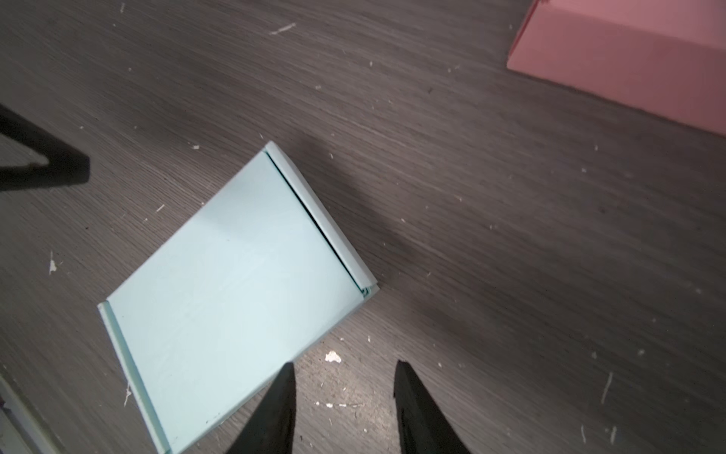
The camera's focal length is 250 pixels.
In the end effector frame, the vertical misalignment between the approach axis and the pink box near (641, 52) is 4.1 inches up.
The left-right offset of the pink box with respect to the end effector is 5.5 inches right.
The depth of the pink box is 4.8 inches.
